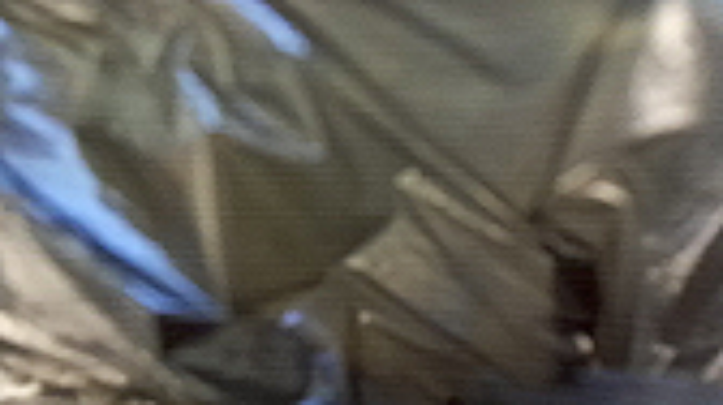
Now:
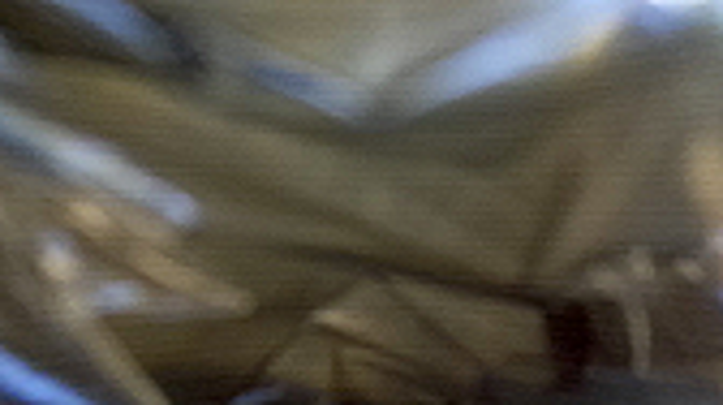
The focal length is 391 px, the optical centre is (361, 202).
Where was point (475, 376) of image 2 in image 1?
out of view
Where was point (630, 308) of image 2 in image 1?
out of view
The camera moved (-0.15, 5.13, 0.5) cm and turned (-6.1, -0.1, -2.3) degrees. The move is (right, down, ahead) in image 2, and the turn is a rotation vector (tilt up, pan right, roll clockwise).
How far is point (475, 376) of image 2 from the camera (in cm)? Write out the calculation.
Match in image 1: out of view, so can't triangulate
Depth by eye ≈ 11.1 cm
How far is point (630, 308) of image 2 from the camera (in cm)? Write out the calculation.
Match in image 1: out of view, so can't triangulate
Depth by eye ≈ 10.9 cm
